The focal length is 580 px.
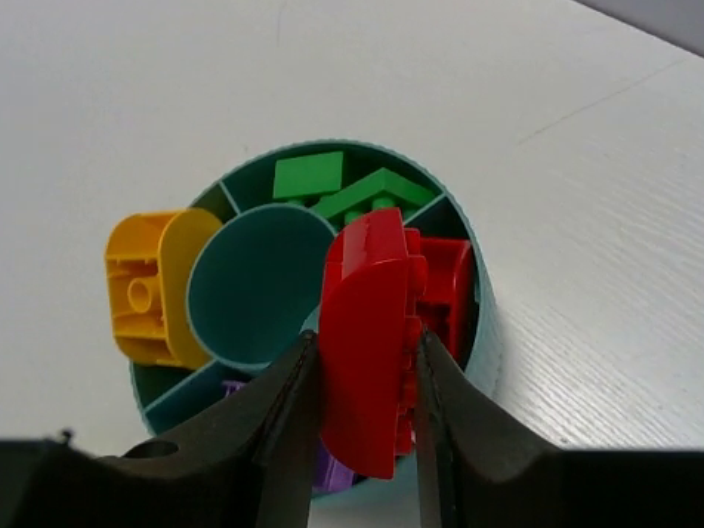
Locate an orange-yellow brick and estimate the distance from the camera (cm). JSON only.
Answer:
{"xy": [150, 287], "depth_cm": 22.3}

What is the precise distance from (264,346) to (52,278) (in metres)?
0.238

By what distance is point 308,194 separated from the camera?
0.249 metres

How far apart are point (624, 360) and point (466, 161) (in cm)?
14.1

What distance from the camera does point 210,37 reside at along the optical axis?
451 mm

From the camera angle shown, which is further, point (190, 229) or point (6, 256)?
point (6, 256)

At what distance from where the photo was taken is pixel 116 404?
1.155 feet

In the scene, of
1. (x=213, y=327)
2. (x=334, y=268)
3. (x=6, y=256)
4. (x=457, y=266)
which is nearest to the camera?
(x=334, y=268)

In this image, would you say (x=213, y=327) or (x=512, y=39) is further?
(x=512, y=39)

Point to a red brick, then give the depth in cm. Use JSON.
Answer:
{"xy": [450, 287], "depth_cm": 19.3}

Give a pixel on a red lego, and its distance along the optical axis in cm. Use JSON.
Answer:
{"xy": [371, 317], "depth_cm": 12.6}

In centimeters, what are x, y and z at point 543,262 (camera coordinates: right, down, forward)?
(10.0, -0.1, 29.6)

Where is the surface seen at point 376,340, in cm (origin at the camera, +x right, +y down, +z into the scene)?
(0.6, 1.7, 12.8)

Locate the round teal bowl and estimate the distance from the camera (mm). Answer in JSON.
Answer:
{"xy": [479, 303], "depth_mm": 203}

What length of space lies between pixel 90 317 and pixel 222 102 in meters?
0.171

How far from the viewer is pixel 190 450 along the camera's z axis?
7.6 centimetres

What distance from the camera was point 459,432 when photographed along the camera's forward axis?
0.083 m

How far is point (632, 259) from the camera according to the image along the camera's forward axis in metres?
0.281

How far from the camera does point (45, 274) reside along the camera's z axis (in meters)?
0.413

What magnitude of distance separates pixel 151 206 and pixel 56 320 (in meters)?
0.097

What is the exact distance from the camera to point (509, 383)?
27.9 centimetres
